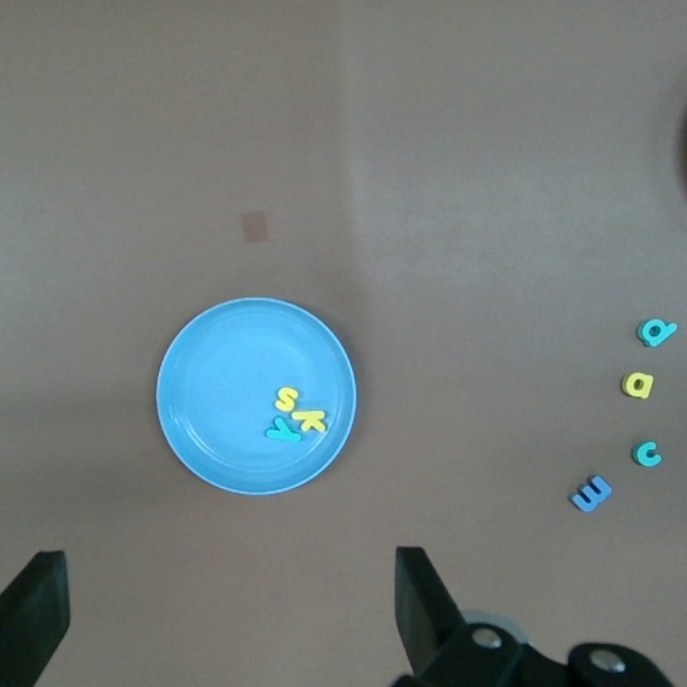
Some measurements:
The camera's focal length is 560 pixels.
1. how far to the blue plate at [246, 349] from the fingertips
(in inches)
About 15.8 inches
